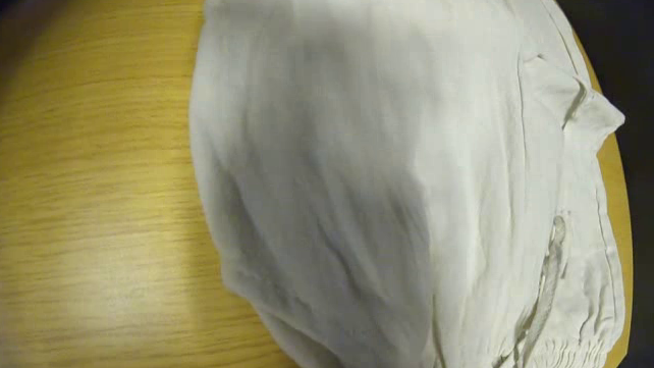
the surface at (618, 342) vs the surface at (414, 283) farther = The surface at (618, 342).
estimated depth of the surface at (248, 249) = 101 millimetres.
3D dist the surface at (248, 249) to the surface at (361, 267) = 41 millimetres.
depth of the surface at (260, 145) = 109 millimetres.
